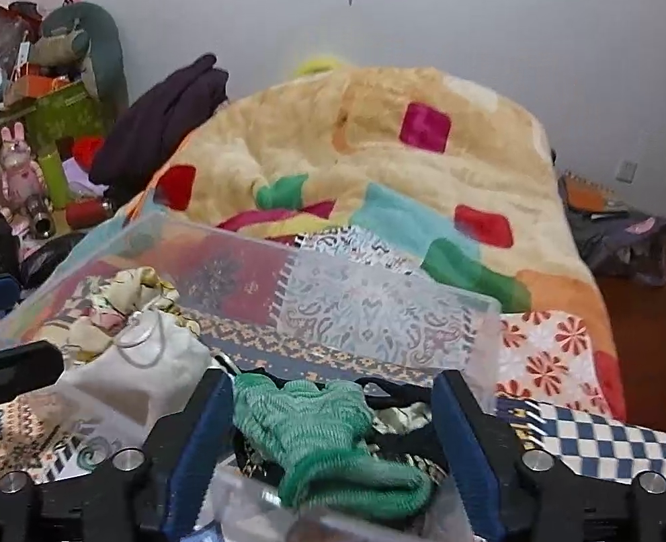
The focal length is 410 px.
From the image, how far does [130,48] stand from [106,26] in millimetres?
164

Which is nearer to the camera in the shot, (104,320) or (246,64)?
(104,320)

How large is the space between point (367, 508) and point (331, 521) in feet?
0.045

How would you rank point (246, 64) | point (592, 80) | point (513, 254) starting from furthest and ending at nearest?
point (246, 64), point (592, 80), point (513, 254)

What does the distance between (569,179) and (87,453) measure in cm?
158.8

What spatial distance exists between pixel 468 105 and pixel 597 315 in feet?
1.533

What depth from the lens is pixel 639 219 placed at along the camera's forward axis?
43.43 inches

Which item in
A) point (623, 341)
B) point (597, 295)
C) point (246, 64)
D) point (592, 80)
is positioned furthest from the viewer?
point (246, 64)

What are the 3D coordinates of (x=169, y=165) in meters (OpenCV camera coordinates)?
(-0.302, -0.196, 0.713)

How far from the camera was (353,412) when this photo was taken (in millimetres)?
158

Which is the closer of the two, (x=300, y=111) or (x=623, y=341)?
(x=300, y=111)

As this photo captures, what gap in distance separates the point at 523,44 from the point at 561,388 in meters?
1.365

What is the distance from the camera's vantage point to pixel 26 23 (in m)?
1.249

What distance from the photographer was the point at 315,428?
143 mm

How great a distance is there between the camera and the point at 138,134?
2.598 ft

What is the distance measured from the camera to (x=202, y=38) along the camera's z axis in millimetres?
1411

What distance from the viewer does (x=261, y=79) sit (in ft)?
4.896

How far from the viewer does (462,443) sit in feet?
0.300

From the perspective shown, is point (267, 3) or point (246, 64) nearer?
point (267, 3)

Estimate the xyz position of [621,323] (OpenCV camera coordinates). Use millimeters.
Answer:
(908, 161, 1070)

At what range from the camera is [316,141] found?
2.294 feet

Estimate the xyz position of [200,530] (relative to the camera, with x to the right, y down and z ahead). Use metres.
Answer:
(-0.068, 0.132, 0.175)

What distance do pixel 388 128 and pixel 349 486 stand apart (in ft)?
2.125
